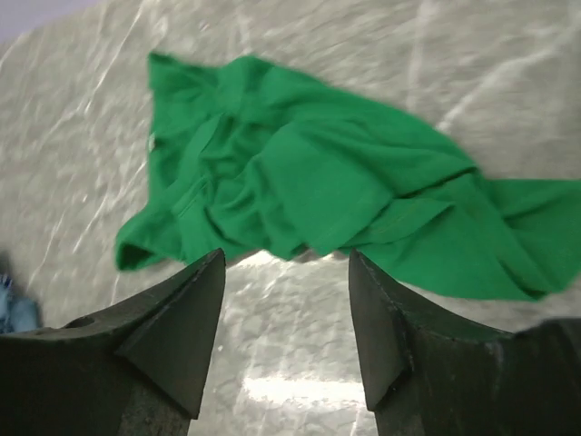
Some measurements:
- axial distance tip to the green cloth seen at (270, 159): 12.2 centimetres
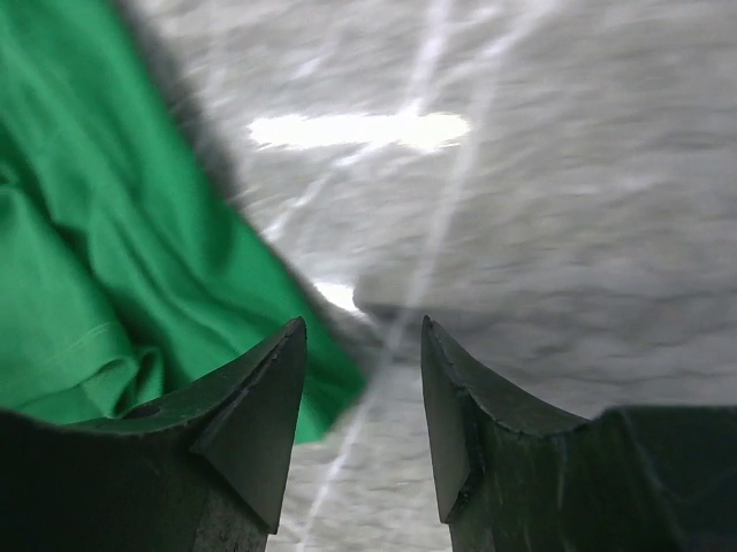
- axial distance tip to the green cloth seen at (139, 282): 3.5 centimetres
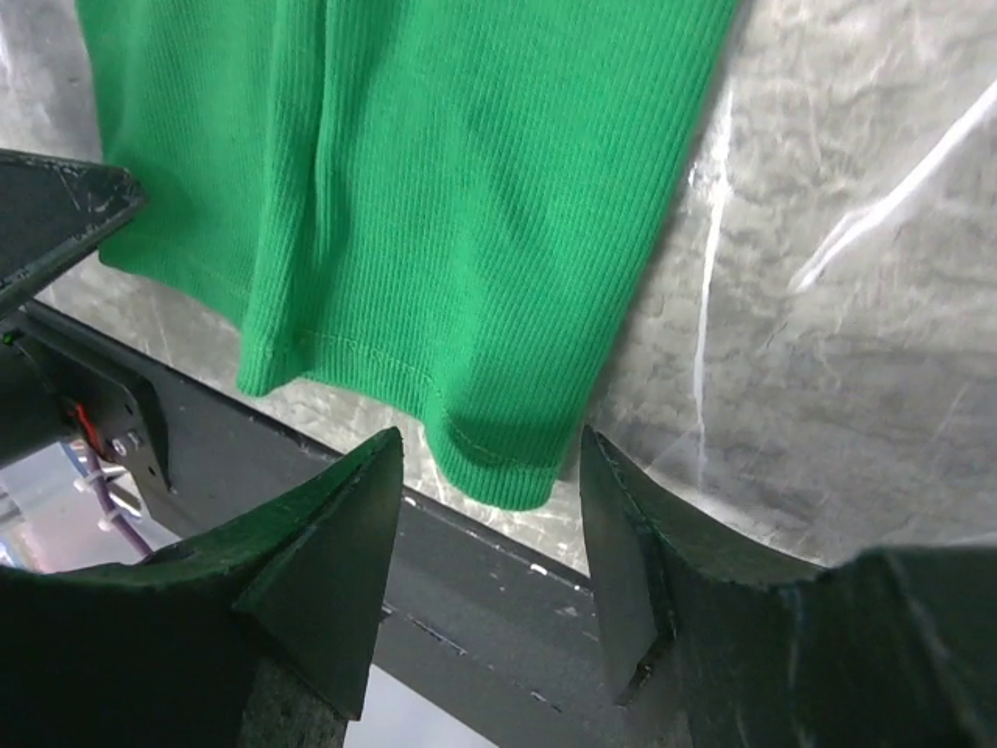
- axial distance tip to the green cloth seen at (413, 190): 4.1 centimetres
